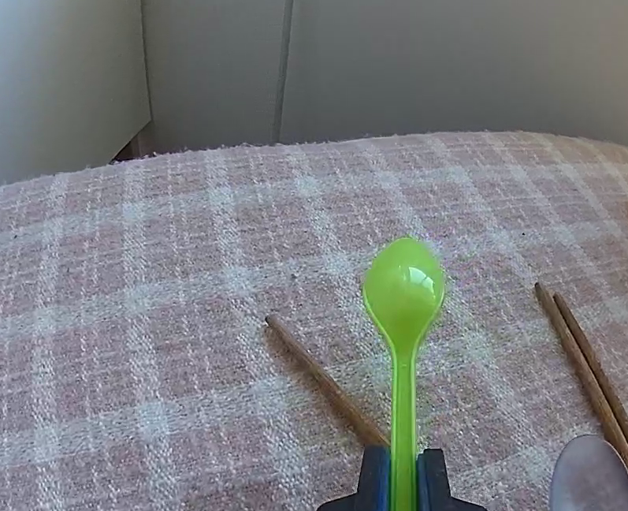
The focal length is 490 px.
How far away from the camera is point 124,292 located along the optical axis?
0.176 m

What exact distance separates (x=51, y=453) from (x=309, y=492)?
0.085 m

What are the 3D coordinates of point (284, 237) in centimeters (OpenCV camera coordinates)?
(-1.2, -0.7, 20.0)

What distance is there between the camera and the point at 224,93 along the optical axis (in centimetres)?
44.9

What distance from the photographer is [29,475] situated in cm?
12.5

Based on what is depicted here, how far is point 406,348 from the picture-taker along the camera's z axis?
0.134m

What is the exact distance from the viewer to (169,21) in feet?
1.355

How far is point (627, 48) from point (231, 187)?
314 millimetres

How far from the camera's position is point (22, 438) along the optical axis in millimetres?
134

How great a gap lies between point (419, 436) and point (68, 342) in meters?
0.128

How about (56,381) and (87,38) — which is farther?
(87,38)

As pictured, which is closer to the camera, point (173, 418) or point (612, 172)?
point (173, 418)

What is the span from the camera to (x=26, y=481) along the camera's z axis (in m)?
0.124

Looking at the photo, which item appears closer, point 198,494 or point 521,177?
point 198,494

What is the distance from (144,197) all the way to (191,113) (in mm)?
297

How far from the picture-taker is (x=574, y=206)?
238mm

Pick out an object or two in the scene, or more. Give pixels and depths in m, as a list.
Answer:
- green spoon (403, 346): 0.135 m

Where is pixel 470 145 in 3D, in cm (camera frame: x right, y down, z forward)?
(8.6, -6.5, 26.3)
